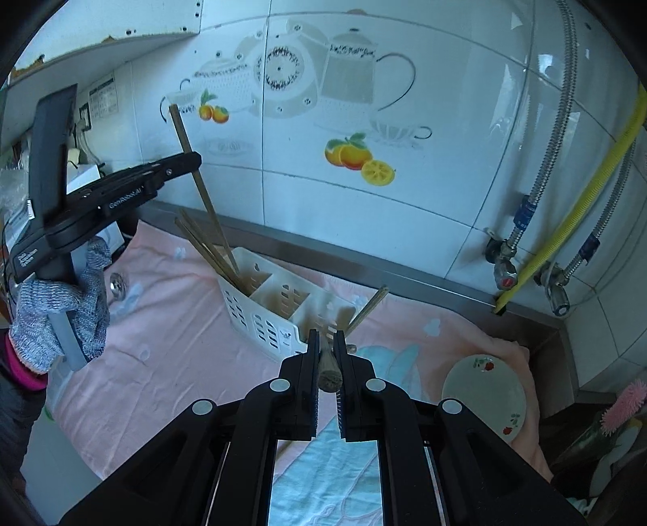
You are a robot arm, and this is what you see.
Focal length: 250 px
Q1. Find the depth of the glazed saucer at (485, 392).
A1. 34.3 centimeters

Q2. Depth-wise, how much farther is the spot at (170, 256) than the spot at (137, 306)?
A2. 9.7 centimeters

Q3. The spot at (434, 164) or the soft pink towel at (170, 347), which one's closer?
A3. the spot at (434, 164)

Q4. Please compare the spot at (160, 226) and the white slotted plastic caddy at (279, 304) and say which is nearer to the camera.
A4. the white slotted plastic caddy at (279, 304)

